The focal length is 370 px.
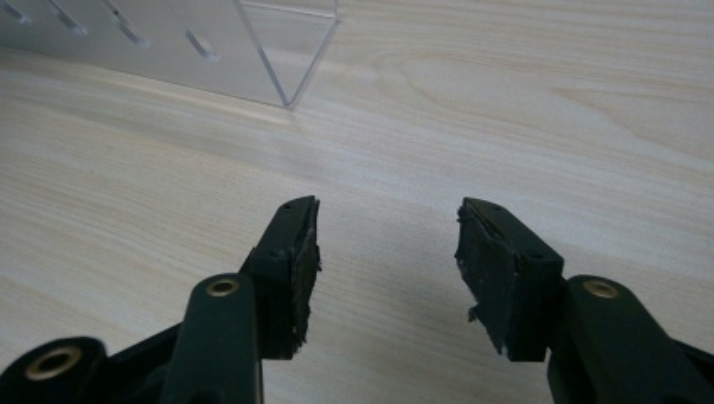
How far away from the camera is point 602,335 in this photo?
0.181 ft

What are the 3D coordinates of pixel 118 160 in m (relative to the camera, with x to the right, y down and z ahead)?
(-0.118, -0.020, 0.180)

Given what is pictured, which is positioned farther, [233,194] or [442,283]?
[233,194]

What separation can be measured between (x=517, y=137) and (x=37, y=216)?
0.22 metres

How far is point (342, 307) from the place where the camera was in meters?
0.14

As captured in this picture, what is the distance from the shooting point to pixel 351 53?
188 millimetres

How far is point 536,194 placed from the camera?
0.472 ft

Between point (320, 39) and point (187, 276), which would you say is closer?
point (187, 276)

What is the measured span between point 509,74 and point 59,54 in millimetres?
253

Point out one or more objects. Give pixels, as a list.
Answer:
- clear rack (253,42)

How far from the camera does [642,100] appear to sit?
0.15 meters

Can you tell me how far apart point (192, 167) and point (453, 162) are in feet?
0.39

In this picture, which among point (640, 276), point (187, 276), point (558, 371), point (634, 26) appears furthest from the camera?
point (634, 26)

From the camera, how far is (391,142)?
0.534ft

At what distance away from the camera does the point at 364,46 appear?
188 mm

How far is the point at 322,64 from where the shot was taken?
0.614 feet

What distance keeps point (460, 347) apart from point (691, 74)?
6.05 inches

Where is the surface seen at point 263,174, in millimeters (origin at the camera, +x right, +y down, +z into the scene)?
(-42, -12, 165)
